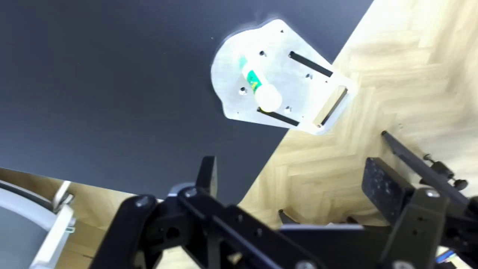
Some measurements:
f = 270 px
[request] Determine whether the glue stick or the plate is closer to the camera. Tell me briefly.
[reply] The glue stick is nearer.
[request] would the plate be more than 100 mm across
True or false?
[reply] True.
